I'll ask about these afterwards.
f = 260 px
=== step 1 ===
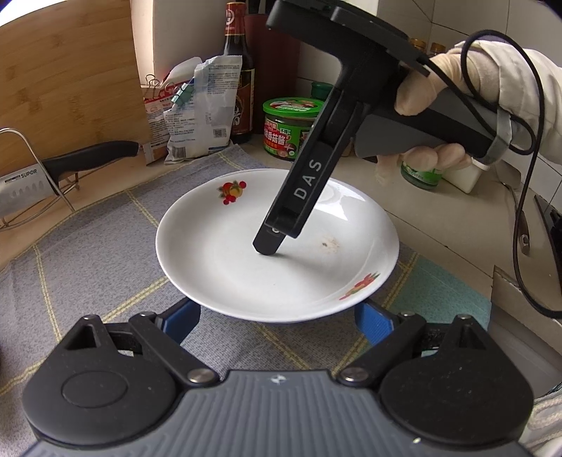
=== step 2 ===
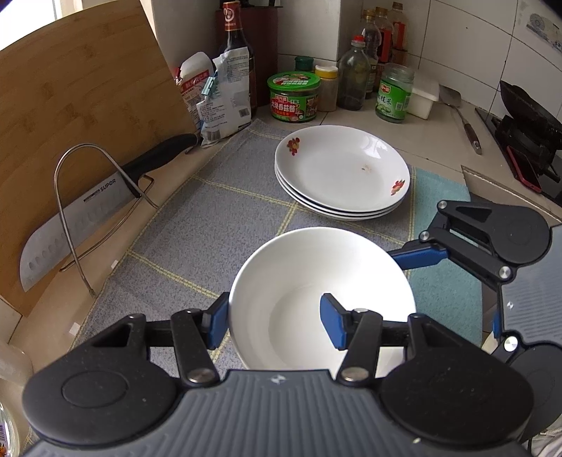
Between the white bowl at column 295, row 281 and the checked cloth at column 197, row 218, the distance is 0.197m.
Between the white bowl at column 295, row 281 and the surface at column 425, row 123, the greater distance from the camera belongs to the surface at column 425, row 123.
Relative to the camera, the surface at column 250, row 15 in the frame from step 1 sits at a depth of 0.307m.
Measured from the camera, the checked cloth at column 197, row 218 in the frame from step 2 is 0.324m away.
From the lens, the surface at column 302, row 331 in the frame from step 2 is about 0.165m away.
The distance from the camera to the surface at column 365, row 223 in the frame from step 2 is 0.320m.
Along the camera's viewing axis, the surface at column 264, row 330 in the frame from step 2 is 0.156m out.
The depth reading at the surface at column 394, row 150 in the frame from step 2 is 0.343m.
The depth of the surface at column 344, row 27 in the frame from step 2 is 0.420m.
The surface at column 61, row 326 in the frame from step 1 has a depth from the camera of 0.160m.
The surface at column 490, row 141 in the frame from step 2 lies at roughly 0.511m from the camera.
